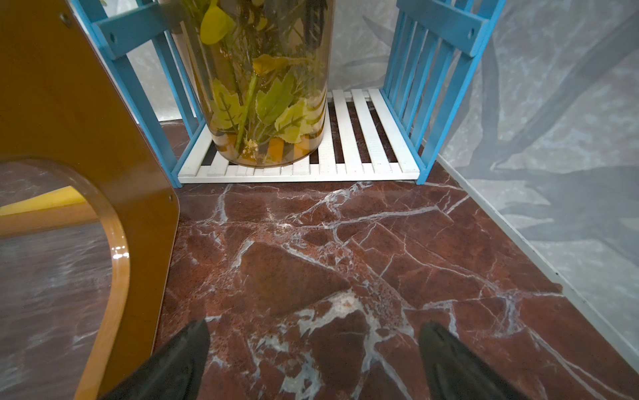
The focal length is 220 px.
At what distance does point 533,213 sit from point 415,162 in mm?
146

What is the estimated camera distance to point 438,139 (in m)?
0.23

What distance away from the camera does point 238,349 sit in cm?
15.7

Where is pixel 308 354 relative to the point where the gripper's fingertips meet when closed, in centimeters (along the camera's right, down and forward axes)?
(-0.4, 4.8, 6.0)

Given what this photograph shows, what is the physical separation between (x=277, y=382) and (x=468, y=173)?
0.35 meters

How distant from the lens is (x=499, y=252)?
0.680ft

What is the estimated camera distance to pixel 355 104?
0.36m

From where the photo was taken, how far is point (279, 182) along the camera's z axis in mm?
268

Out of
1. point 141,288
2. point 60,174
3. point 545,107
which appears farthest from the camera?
point 545,107

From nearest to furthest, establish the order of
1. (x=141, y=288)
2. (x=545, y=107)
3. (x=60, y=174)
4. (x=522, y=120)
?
1. (x=60, y=174)
2. (x=141, y=288)
3. (x=545, y=107)
4. (x=522, y=120)

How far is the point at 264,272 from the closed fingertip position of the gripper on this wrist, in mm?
109

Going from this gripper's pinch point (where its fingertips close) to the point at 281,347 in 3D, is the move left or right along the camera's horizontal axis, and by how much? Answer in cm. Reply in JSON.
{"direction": "left", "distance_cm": 2.3}

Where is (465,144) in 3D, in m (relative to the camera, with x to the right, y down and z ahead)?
(0.227, -0.078, 0.332)

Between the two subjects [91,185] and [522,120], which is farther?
[522,120]

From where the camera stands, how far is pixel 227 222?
23.0cm

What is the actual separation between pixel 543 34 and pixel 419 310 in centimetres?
28.2

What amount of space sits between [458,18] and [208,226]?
28.1 cm

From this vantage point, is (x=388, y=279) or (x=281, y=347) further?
(x=388, y=279)

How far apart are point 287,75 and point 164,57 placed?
13.9 cm

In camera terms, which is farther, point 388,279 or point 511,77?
point 511,77

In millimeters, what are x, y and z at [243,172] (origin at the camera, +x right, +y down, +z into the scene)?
(-80, -31, 258)

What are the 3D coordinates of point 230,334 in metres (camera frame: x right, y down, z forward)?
(-0.060, 0.090, 0.163)

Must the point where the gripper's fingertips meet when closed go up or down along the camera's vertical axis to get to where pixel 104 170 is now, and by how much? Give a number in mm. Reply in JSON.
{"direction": "up", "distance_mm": 68}

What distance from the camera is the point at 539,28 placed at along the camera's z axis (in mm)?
227

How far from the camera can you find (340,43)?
15.41 inches

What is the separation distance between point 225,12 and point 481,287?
0.942 ft

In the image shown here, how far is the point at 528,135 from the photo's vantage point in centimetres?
25.2
